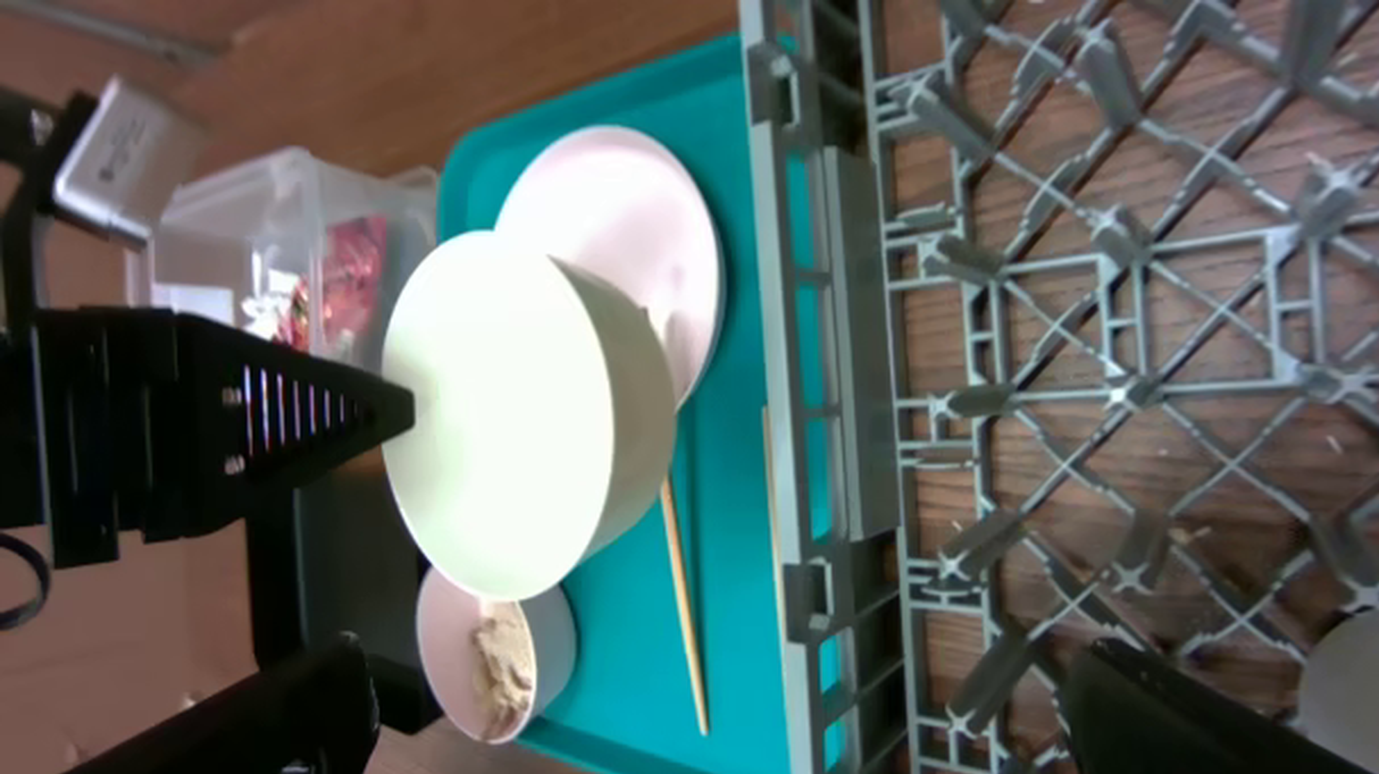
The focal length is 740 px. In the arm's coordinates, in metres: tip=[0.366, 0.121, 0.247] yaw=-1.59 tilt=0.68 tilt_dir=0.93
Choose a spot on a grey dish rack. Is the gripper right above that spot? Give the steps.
Grey dish rack: pixel (834, 110)
Going straight down, the gripper lands at: (1050, 472)
Offset right in the image ≈ -0.088 m
Offset up in the image ≈ 0.152 m
Image right, in the arm's axes = (cos(yaw), sin(yaw)) = (cos(-1.59), sin(-1.59)) = (-0.019, -1.000)
Image up, in the arm's axes = (-sin(yaw), cos(yaw)) = (1.000, -0.019)
Move = offset right × image right + offset up × image up = -0.088 × (-0.019, -1.000) + 0.152 × (1.000, -0.019) = (0.154, 0.085) m
Goal = tip + move = (0.366, 0.121) + (0.154, 0.085) = (0.520, 0.206) m
Distance to move = √(0.154² + 0.085²) = 0.176 m
Lined up (within 0.02 m)? 0.176 ≥ 0.02, so no
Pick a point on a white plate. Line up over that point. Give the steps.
White plate: pixel (603, 207)
Going straight down, the gripper lands at: (1050, 472)
Offset right in the image ≈ -0.254 m
Offset up in the image ≈ 0.136 m
Image right, in the arm's axes = (cos(yaw), sin(yaw)) = (cos(-1.59), sin(-1.59)) = (-0.019, -1.000)
Image up, in the arm's axes = (-sin(yaw), cos(yaw)) = (1.000, -0.019)
Move = offset right × image right + offset up × image up = -0.254 × (-0.019, -1.000) + 0.136 × (1.000, -0.019) = (0.141, 0.251) m
Goal = tip + move = (0.366, 0.121) + (0.141, 0.251) = (0.507, 0.372) m
Distance to move = √(0.141² + 0.251²) = 0.288 m
Lined up before the move (within 0.02 m)? 0.288 ≥ 0.02, so no
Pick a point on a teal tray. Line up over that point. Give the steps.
Teal tray: pixel (619, 725)
Going straight down, the gripper lands at: (1050, 472)
Offset right in the image ≈ -0.248 m
Offset up in the image ≈ -0.181 m
Image right, in the arm's axes = (cos(yaw), sin(yaw)) = (cos(-1.59), sin(-1.59)) = (-0.019, -1.000)
Image up, in the arm's axes = (-sin(yaw), cos(yaw)) = (1.000, -0.019)
Move = offset right × image right + offset up × image up = -0.248 × (-0.019, -1.000) + (-0.181) × (1.000, -0.019) = (-0.176, 0.251) m
Goal = tip + move = (0.366, 0.121) + (-0.176, 0.251) = (0.190, 0.372) m
Distance to move = √((-0.176)² + 0.251²) = 0.307 m
Lined up before the move (within 0.02 m)? 0.307 ≥ 0.02, so no
